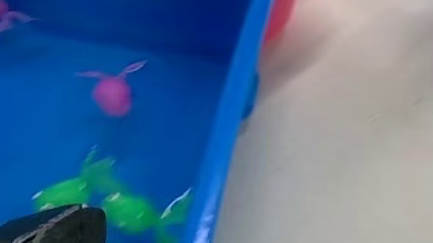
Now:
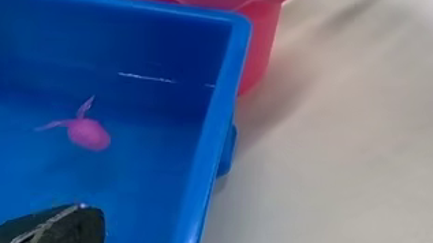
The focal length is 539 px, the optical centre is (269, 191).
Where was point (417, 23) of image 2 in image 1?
out of view
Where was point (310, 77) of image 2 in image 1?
[333, 30]
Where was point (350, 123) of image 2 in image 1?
[371, 76]
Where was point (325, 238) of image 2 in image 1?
[344, 182]
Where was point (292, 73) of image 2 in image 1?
[315, 25]
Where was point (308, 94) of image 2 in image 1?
[329, 47]
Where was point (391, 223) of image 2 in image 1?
[408, 171]
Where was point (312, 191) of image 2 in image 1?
[332, 138]
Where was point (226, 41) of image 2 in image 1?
out of view
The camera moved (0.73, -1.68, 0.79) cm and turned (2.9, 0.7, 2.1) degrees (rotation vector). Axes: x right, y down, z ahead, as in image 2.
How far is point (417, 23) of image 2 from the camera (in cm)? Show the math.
Same point in image 1: out of view, so can't triangulate
Depth ≈ 45.9 cm
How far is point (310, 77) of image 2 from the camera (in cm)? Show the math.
Same point in image 1: (333, 30)
Lens distortion: small
Corrected for the turn = (333, 30) rotated by (-2.9, -0.7, -2.1) degrees = (320, 57)
Shift in y = 57 − 77 = -20 px
Pixels from centre = 57 − 191 = -134 px
Depth = (focal length × move down − pixels from centre × move ahead) ÷ shift = (539 × (-1.68) − (-134) × 0.79) ÷ (-20) = (-905.52 − (-105.86)) ÷ (-20) = -799.66 ÷ (-20) = 40.0 cm
